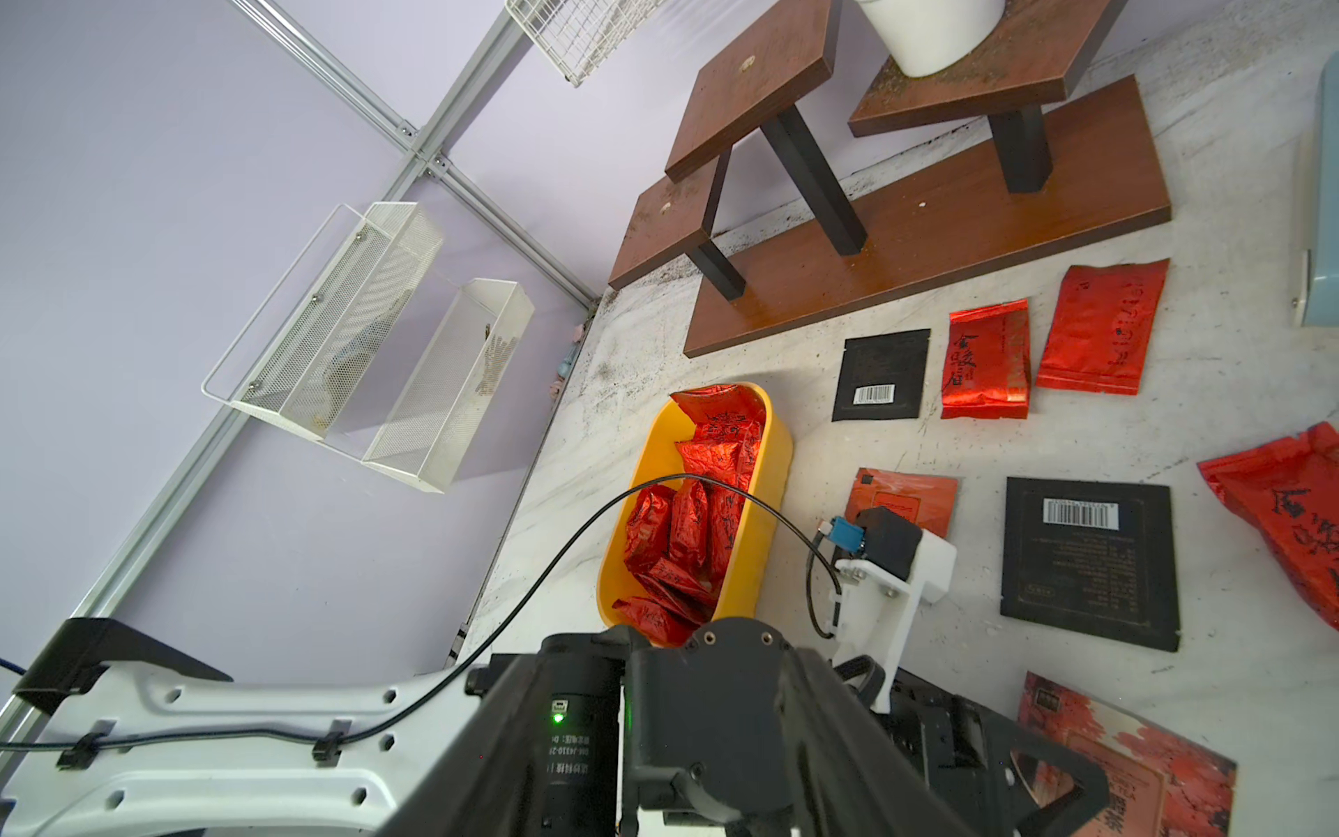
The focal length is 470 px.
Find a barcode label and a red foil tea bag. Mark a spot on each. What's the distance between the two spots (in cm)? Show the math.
Barcode label: at (1071, 513), depth ≈ 29.9 cm
Red foil tea bag: at (1095, 353), depth ≈ 32.7 cm
Offset in the image plane ≈ 10.7 cm
Depth offset = 32.7 − 29.9 = 2.8 cm
Straight-line distance = √(offset in the image plane² + depth offset²) = √(10.7² + 2.8²) = 11.1 cm
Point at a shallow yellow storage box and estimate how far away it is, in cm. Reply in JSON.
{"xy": [671, 428], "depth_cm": 54.4}
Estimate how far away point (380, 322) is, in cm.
65.6
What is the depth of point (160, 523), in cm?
57.2
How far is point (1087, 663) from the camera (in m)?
0.268
